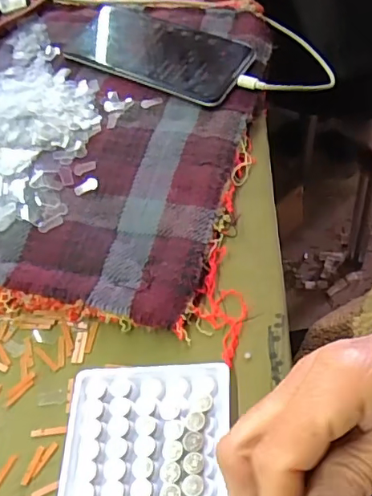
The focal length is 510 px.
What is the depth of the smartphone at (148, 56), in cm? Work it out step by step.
Edges: (84, 27), (237, 80)
True size across the view ~ 14.2 cm
Apparent size = sqrt((237 - 84)**2 + (80 - 27)**2) = 162 px
Depth = focal length * true size / apparent size = 510 * 14.2 / 162 = 44.7 cm
